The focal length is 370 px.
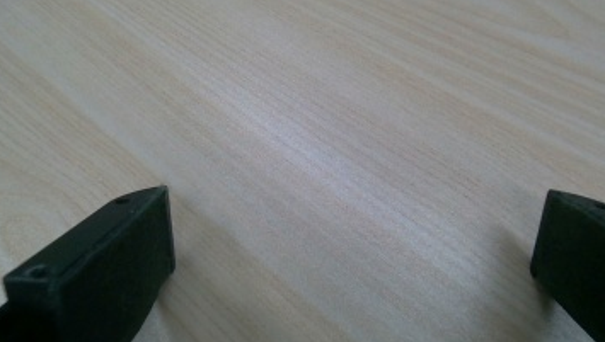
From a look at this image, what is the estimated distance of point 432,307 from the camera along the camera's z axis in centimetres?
9.3

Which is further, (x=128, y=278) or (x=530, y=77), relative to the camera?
(x=530, y=77)

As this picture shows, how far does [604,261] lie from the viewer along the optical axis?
0.208 feet

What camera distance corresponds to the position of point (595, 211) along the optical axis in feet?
0.220

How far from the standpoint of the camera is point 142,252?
0.239ft

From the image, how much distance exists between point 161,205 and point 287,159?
1.69 inches

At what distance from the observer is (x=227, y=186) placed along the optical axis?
0.110 m

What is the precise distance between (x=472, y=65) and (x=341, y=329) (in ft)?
0.324

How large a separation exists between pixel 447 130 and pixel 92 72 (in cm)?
12.2

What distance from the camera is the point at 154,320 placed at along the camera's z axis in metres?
0.094

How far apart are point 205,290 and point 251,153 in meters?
0.041

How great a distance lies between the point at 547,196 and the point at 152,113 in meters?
0.114

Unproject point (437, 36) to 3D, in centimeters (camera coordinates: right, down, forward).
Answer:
(5.0, -5.0, 13.4)

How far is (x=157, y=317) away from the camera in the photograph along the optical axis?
3.72 inches

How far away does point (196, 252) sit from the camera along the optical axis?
0.333 ft

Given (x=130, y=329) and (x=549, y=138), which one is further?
(x=549, y=138)

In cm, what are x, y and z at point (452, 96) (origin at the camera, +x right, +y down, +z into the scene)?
(5.0, -2.5, 12.3)

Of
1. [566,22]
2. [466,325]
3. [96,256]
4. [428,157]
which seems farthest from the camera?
[566,22]

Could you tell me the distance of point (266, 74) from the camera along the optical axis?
0.422ft

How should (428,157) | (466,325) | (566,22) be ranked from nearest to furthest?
(466,325)
(428,157)
(566,22)

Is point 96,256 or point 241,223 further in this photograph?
point 241,223

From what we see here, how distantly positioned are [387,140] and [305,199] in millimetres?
32

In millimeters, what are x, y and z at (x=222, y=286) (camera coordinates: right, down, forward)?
(-21, 30, 97)
